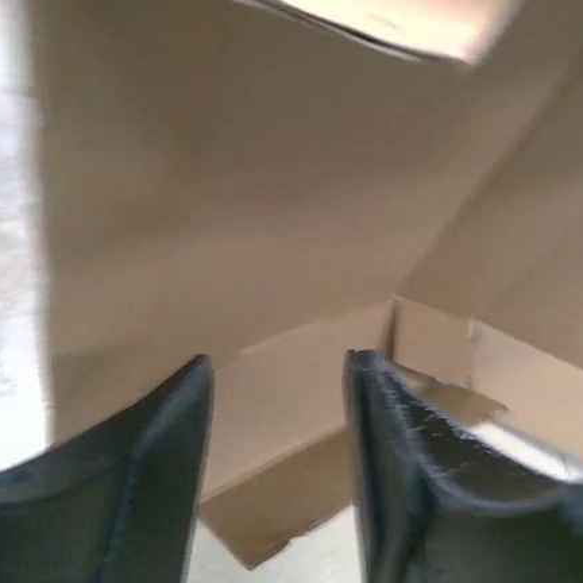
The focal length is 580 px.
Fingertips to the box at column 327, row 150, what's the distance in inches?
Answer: 3.5 inches.
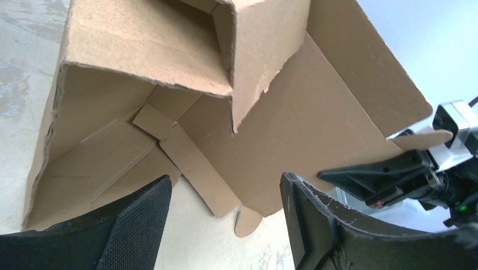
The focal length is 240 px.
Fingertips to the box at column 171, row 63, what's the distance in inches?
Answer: 3.1 inches.
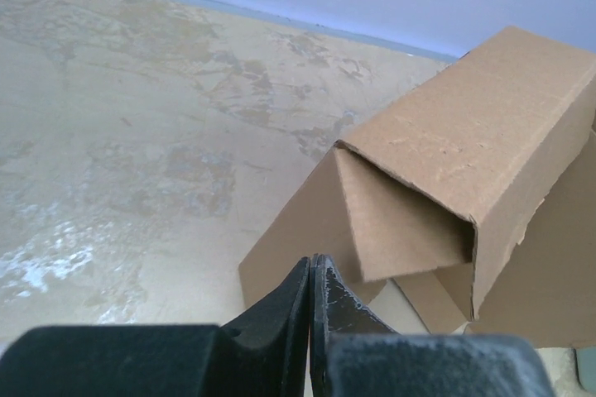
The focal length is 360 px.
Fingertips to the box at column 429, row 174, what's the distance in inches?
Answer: 2.3 inches.
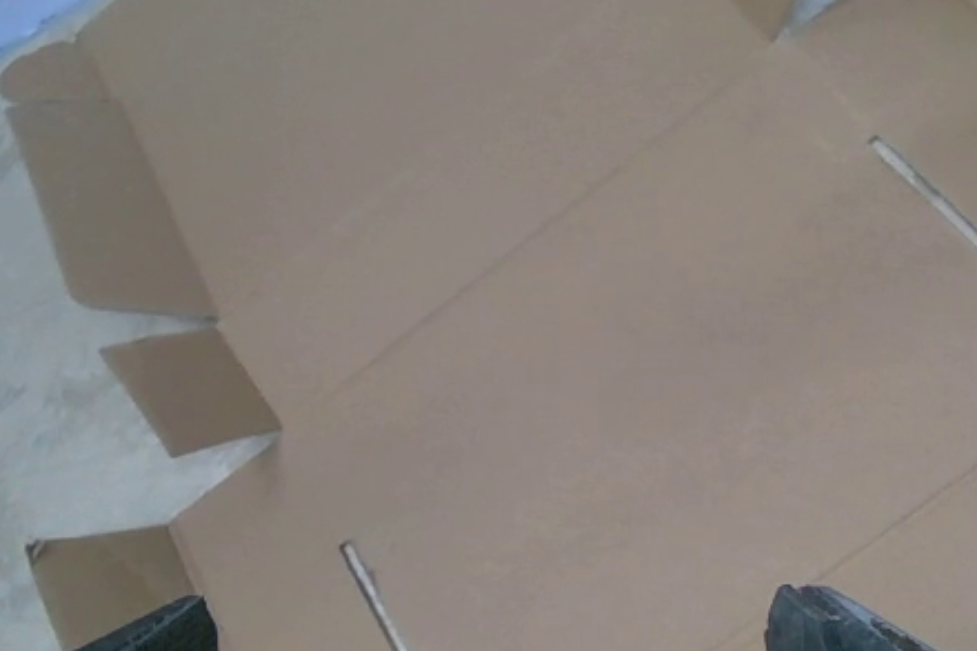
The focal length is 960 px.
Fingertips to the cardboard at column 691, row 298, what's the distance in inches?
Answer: 9.2 inches.
